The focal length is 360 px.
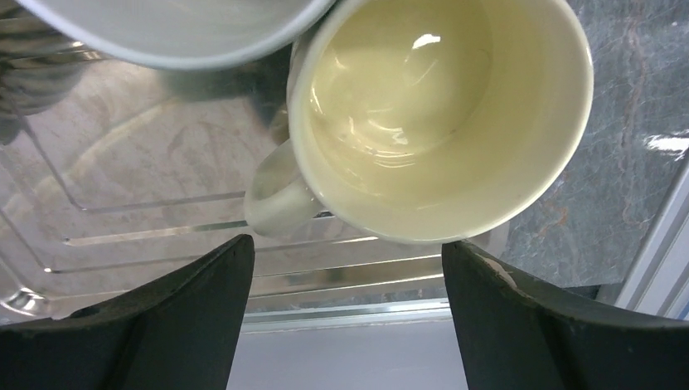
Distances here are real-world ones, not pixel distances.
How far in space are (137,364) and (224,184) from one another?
153 millimetres

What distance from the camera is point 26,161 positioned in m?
0.200

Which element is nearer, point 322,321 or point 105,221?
point 105,221

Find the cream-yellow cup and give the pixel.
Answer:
[442, 111]

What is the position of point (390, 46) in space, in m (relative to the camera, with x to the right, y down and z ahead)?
(0.022, -0.072, 0.173)

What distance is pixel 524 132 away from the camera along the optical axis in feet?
0.447

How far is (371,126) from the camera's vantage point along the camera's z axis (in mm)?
191

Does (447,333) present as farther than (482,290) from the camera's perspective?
Yes

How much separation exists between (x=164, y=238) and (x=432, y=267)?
0.181m

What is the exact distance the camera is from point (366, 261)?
0.251m

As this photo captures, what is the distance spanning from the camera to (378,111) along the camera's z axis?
18.9cm

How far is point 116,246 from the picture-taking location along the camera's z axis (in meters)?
0.235

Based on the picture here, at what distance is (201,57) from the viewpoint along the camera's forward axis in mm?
74

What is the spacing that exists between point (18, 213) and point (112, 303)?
0.649 ft

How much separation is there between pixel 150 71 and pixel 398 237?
0.146m

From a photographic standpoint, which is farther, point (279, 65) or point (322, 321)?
point (322, 321)

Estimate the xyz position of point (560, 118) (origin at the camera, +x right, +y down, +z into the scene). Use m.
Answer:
(0.071, -0.025, 0.115)

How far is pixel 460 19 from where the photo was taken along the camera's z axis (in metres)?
0.166
